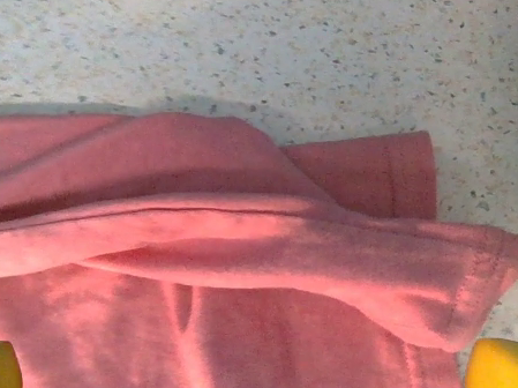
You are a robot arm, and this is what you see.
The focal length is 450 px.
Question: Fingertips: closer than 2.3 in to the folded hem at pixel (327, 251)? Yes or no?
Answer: no

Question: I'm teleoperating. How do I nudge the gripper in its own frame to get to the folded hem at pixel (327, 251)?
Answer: right: 1.3 in, down: 0.8 in and forward: 2.9 in

